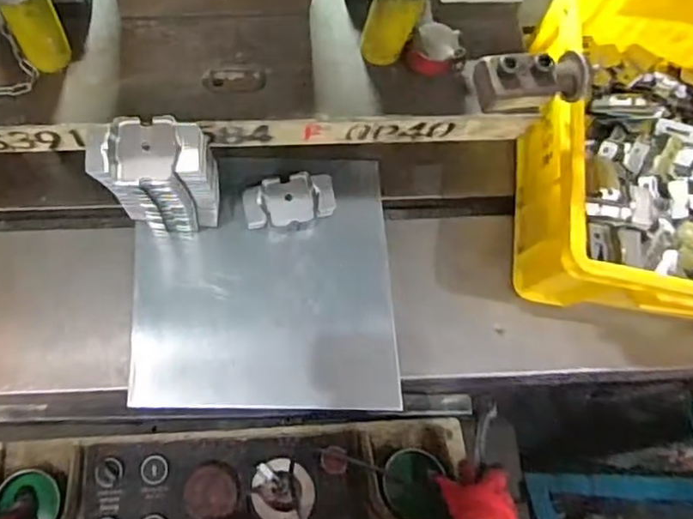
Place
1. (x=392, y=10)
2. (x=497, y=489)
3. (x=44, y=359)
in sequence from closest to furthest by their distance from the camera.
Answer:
1. (x=392, y=10)
2. (x=44, y=359)
3. (x=497, y=489)

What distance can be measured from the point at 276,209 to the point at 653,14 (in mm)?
476

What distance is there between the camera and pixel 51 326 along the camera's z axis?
577mm

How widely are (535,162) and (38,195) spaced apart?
535 mm

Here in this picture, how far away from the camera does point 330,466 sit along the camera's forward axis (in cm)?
72.1

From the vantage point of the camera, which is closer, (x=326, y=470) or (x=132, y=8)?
(x=132, y=8)

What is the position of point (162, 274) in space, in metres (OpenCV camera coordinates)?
(-0.192, 0.016, 0.607)

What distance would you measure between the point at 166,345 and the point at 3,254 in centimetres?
19.1

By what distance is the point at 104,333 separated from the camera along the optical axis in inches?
23.07

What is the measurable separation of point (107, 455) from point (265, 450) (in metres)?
0.180

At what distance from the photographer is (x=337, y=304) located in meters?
0.640

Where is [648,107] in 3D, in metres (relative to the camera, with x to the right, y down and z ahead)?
(0.312, -0.164, 0.701)

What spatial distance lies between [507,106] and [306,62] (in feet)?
0.617

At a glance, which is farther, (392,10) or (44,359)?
(44,359)

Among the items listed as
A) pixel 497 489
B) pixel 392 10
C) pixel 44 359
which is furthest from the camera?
pixel 497 489

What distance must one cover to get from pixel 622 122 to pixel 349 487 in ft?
1.638

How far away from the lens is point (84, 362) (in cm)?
58.0

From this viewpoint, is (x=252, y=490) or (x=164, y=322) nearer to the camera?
(x=164, y=322)

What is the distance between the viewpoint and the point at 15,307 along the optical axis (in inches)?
22.41

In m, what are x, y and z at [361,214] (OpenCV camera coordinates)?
(0.011, -0.049, 0.662)

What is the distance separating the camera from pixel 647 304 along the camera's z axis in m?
0.589

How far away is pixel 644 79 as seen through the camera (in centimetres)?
73.4

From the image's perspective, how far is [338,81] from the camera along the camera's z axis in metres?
0.562
